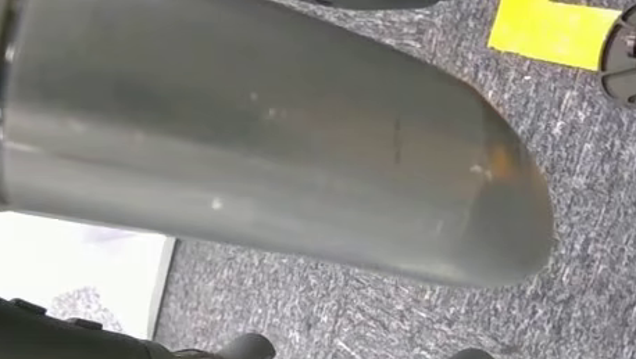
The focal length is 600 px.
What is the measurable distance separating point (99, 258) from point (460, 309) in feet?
2.291

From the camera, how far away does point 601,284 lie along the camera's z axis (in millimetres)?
584

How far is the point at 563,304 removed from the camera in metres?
0.614

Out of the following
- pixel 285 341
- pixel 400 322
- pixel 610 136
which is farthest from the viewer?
pixel 285 341

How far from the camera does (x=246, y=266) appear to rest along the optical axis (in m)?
1.050

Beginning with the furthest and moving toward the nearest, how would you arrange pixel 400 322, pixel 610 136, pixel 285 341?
pixel 285 341 → pixel 400 322 → pixel 610 136

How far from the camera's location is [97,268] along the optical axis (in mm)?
1104

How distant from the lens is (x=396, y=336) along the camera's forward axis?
78.1 centimetres

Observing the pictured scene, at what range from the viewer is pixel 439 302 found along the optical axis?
0.732 meters

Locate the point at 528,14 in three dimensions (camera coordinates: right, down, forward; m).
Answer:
(0.231, -0.180, 0.664)

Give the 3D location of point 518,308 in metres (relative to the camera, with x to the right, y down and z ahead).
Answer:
(0.224, 0.144, 0.653)

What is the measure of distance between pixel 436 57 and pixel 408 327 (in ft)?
1.136

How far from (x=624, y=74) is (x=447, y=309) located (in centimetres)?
33.2

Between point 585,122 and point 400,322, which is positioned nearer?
point 585,122

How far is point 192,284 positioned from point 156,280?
0.232 feet

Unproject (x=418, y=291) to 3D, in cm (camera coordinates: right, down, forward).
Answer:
(12.9, 14.5, 75.6)

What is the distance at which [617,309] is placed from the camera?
0.571 metres

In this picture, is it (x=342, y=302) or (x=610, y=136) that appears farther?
(x=342, y=302)

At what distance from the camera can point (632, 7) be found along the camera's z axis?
56.3 centimetres

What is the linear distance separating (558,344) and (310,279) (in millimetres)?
404

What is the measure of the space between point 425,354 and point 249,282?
394 mm

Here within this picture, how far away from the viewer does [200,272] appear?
1164 mm

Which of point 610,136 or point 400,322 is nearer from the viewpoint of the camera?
point 610,136
